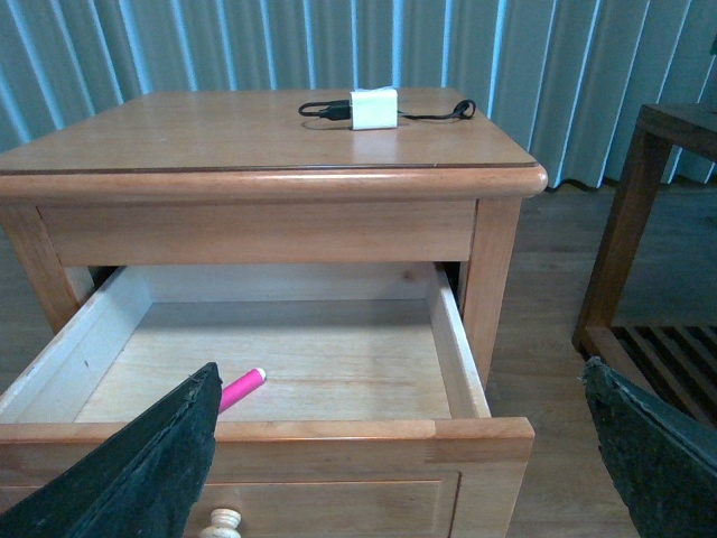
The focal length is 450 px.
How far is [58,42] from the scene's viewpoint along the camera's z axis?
4.234 ft

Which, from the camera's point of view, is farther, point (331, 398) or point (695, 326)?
point (695, 326)

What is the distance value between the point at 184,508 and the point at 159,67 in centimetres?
159.2

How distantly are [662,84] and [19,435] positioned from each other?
6.402 ft

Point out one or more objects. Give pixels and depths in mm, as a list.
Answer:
- dark wooden side table [618,224]: 768 mm

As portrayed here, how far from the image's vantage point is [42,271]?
40.8 cm

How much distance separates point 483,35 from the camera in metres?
1.505

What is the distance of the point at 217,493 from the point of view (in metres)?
0.272

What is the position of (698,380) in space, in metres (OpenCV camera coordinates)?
(0.603, 0.189, 0.786)

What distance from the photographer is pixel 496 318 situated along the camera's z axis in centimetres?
44.0

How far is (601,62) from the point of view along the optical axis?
1566 millimetres

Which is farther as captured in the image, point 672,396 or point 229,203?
point 672,396

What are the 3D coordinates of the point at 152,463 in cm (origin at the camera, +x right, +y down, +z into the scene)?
(-3.3, 3.0, 7.1)

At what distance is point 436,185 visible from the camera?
0.359m

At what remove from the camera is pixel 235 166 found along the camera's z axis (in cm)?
36.6

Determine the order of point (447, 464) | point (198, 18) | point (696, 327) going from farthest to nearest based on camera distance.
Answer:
point (198, 18) → point (696, 327) → point (447, 464)

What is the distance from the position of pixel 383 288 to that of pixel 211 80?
122.0 cm

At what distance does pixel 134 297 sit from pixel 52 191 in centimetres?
18.2
